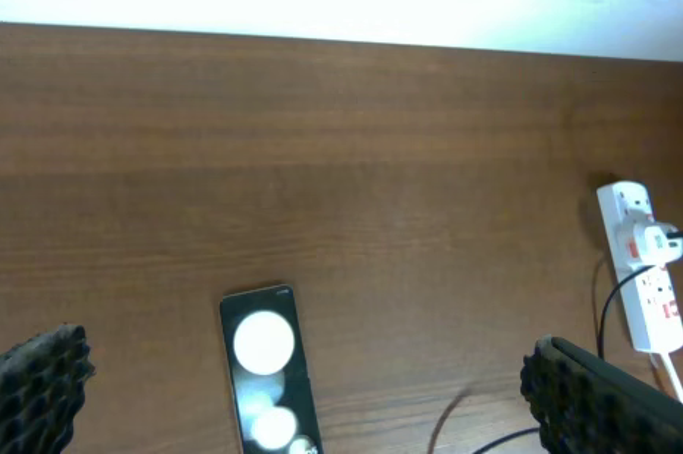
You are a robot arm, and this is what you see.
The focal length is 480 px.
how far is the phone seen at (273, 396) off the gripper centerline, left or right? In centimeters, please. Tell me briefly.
Maybe 4.0 cm to the left.
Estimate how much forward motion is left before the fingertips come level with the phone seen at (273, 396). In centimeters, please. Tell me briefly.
Approx. 23.1 cm.
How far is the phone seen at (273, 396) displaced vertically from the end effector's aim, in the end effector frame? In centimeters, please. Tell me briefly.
Just 28.0 cm down.
